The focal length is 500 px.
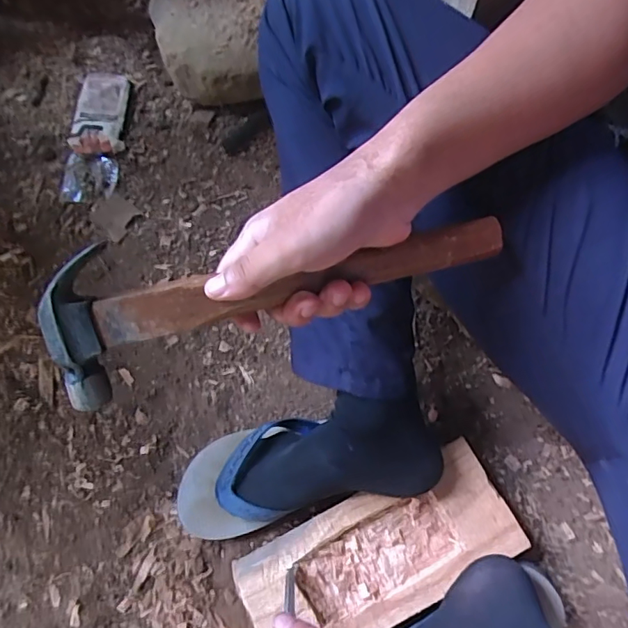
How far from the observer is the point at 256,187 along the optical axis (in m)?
0.644

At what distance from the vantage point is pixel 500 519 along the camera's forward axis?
48.2 cm

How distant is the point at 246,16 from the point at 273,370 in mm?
468

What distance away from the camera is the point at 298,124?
39.1 centimetres

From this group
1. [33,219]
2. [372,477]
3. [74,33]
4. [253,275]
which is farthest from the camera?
[74,33]

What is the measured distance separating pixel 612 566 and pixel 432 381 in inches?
9.55

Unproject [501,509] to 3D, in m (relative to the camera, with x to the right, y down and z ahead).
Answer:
(0.180, 0.187, 0.484)

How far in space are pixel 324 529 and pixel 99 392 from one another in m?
0.295

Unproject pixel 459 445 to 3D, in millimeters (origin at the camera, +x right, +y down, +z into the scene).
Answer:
(148, 134, 513)

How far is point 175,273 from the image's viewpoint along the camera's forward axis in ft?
2.084

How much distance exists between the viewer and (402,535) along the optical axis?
0.503 m

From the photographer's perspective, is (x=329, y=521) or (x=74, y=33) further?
(x=74, y=33)

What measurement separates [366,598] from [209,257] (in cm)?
41.8

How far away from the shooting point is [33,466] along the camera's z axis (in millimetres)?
579

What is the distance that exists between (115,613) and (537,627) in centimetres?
40.4

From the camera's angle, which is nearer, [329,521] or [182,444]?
[329,521]

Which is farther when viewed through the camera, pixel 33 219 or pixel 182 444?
pixel 33 219

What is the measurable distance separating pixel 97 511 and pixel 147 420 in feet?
0.357

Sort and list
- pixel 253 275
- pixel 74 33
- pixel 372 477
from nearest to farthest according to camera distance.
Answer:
pixel 253 275 < pixel 372 477 < pixel 74 33

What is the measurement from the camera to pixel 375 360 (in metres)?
0.445

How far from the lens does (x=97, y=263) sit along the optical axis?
642 mm

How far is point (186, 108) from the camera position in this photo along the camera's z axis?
2.317 ft

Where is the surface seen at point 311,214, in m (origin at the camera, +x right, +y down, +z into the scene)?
(-0.001, -0.052, 0.262)
